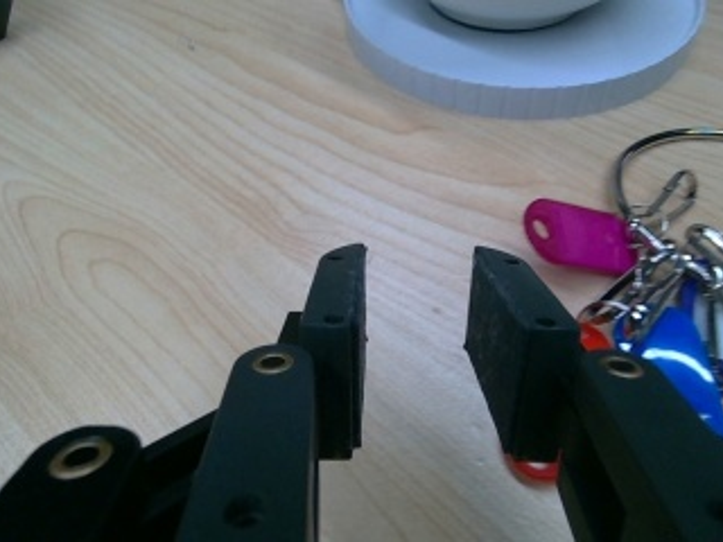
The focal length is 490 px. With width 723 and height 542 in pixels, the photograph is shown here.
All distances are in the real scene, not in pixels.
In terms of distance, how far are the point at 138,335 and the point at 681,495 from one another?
0.499ft

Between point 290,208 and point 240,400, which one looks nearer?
point 240,400

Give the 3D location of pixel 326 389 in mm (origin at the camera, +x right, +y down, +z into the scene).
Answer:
(-5, 18, 77)

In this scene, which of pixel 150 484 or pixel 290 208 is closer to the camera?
pixel 150 484

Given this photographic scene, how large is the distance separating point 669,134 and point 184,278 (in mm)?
191

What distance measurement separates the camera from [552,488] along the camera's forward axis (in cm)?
12.2

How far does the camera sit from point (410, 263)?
16.5 centimetres

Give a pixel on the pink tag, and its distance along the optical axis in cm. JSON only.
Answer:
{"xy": [581, 235], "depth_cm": 14.5}

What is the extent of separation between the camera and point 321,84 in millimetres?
226

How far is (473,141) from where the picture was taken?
0.643 ft

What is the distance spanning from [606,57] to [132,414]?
0.219 meters

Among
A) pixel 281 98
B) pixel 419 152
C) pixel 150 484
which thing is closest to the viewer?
pixel 150 484

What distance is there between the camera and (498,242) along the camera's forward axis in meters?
0.167

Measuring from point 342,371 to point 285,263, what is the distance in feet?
0.323

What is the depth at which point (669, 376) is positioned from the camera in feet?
0.411

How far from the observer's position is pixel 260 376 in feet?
0.222

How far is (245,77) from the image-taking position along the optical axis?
0.767ft

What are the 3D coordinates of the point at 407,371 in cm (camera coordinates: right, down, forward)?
(1.4, 2.9, 14.4)
